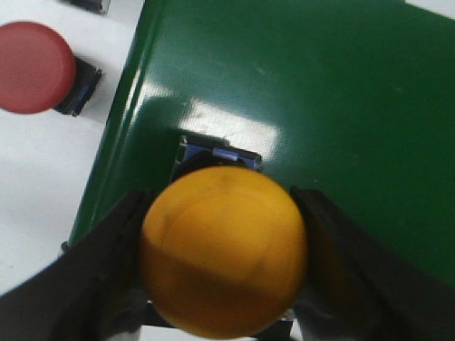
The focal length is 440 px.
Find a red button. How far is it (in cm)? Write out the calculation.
Location: (24, 66)
Endpoints: (25, 22), (25, 113)
Apparent size = 113 - 22 = 91 px
Real size ≈ 3.6 cm
Distance from the camera = focal length · real size / apparent size = 440 · 3.6 / 91 = 17.4 cm
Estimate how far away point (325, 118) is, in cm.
19.9
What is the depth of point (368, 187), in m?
0.20
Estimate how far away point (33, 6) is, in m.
0.25
